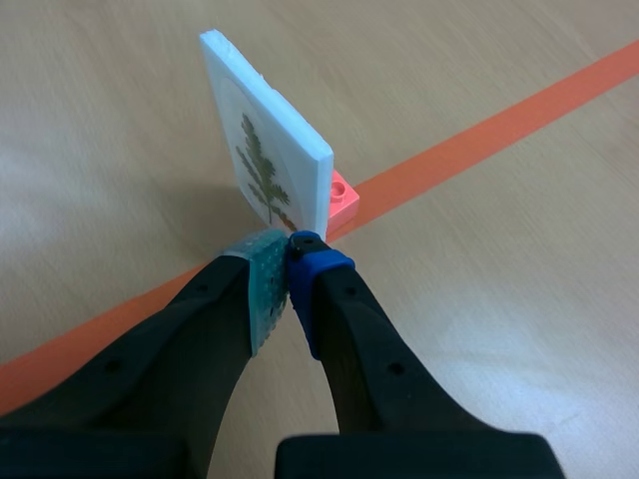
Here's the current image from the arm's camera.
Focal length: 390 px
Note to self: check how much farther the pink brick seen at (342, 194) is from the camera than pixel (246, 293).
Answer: around 7.6 centimeters
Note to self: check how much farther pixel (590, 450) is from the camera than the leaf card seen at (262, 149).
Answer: around 3.7 centimeters
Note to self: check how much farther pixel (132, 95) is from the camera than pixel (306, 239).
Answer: around 10.6 centimeters
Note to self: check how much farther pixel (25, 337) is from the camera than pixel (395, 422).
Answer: around 11.0 centimeters
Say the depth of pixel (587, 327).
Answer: around 18.0 centimeters
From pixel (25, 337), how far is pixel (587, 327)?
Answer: around 25.4 centimeters
